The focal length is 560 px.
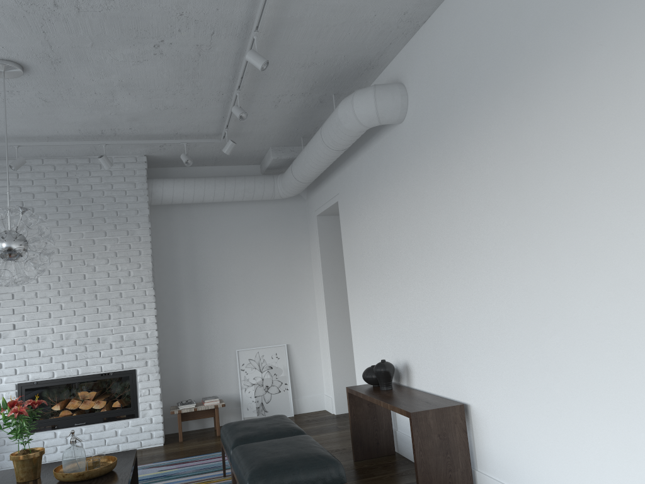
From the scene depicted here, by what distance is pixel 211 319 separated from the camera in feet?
22.7

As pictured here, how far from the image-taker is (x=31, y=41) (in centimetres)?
364

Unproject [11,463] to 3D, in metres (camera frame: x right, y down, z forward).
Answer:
(-3.14, 2.23, 5.63)

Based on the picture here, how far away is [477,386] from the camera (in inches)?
139

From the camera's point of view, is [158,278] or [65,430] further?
[158,278]

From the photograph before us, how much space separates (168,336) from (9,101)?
10.7ft

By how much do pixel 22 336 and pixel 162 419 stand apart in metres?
1.69

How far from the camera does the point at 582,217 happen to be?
2.56 m

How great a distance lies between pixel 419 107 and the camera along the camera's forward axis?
407cm

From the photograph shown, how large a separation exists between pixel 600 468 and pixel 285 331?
4895 millimetres

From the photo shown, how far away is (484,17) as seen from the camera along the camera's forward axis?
3.20 m

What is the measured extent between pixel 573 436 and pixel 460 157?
5.71 ft

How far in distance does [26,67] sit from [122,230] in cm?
249

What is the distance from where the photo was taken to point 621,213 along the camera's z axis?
2341 millimetres

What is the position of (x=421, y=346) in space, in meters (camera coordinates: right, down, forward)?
(0.76, 0.81, 4.30)

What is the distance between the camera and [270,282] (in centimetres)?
716

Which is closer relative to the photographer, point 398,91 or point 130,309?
point 398,91

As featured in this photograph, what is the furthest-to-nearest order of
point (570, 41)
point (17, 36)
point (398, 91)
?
1. point (398, 91)
2. point (17, 36)
3. point (570, 41)

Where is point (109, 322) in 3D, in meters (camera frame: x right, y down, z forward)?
(-2.31, 0.87, 6.04)

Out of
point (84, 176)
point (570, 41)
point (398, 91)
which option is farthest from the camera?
point (84, 176)

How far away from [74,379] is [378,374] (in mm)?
3388

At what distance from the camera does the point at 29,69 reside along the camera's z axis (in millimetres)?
4019

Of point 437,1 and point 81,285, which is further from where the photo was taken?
point 81,285
